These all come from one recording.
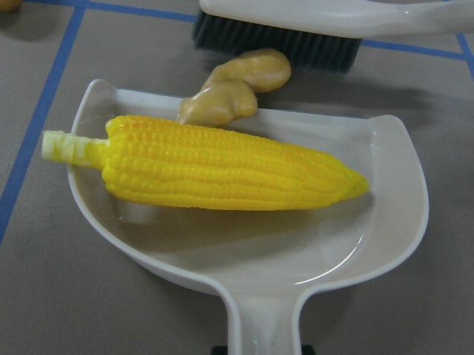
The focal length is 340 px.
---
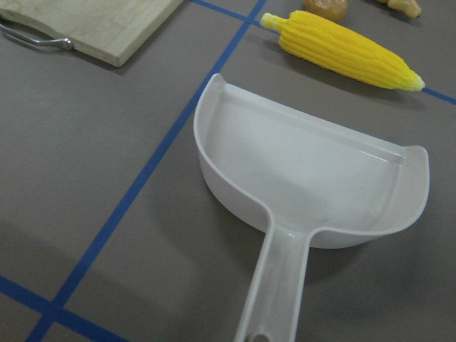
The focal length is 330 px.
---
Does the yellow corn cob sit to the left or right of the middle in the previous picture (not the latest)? Left
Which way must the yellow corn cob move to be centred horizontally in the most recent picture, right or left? Left
